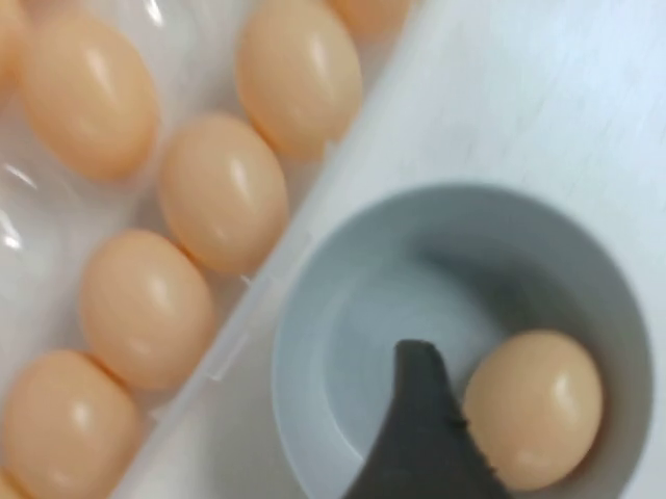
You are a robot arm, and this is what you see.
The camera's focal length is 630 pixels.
1. At which pixel can you see the bowl, and how far away, in centimeters? If it isn't there, say "absent".
x=312, y=344, 24.4 cm
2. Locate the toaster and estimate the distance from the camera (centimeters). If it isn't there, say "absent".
absent
3. Length of the straight line joining the surface at x=69, y=211 and the surface at x=58, y=402 (centimeters)? Number only.
7.7
4. At which pixel can you see the box, and how far away, in centimeters? If it isn't there, say "absent".
x=302, y=224, 25.5 cm
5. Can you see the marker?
No.
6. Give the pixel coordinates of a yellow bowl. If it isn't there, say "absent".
absent
